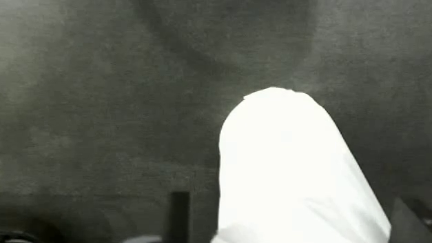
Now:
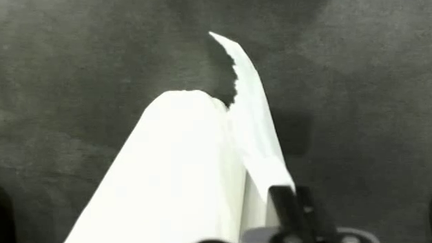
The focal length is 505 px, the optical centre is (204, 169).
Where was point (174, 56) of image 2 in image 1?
[238, 62]
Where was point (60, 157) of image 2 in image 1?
[120, 178]
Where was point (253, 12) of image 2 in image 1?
[318, 9]
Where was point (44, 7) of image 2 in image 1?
[101, 24]
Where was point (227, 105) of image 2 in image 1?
hidden
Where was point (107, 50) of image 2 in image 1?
[167, 62]
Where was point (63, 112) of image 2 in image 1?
[122, 131]
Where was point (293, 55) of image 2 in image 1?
[359, 49]
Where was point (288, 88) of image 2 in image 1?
[355, 82]
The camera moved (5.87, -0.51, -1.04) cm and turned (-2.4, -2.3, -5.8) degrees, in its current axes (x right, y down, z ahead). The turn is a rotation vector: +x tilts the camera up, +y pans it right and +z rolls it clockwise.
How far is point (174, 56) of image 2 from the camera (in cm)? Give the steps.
In image 1: (238, 62)
Lens distortion: small
With the camera's turn undone = (238, 62) rotated by (2.4, 2.3, 5.8) degrees = (271, 44)
Shift in x = 271 − 174 = 97 px
Pixels from centre = 271 − 204 = 67 px
Depth = (focal length × move right − pixels from centre × move ahead) / shift = (505 × 5.87 − 67 × (-1.04)) / 97 = (2964.35 − (-69.68)) / 97 = 3034.03 / 97 = 31.3 cm
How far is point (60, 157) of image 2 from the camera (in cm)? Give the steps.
In image 1: (120, 178)
Lens distortion: small
With the camera's turn undone = (120, 178) rotated by (2.4, 2.3, 5.8) degrees = (141, 149)
Shift in x = 141 − 60 = 81 px
Pixels from centre = 141 − 204 = -63 px
Depth = (focal length × move right − pixels from centre × move ahead) / shift = (505 × 5.87 − (-63) × (-1.04)) / 81 = (2964.35 − 65.52) / 81 = 2898.83 / 81 = 35.8 cm
